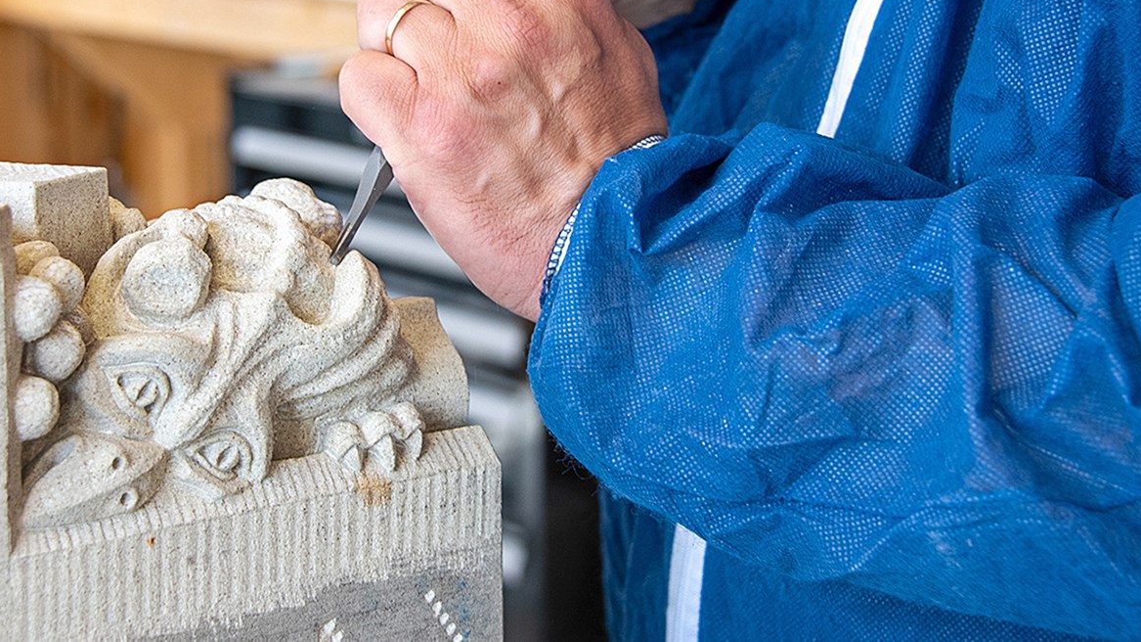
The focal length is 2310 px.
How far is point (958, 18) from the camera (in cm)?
103.5
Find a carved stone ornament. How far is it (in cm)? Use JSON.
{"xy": [204, 359], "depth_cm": 100.6}
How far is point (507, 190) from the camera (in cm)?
101.4
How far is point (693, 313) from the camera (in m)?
0.972
